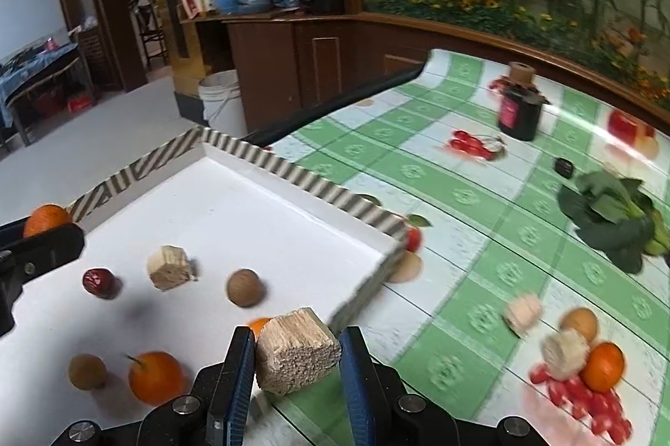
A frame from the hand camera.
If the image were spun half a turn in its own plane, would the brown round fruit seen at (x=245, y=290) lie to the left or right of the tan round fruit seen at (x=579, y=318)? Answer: right
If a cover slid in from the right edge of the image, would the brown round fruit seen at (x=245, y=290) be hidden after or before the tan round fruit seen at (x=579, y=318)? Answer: after
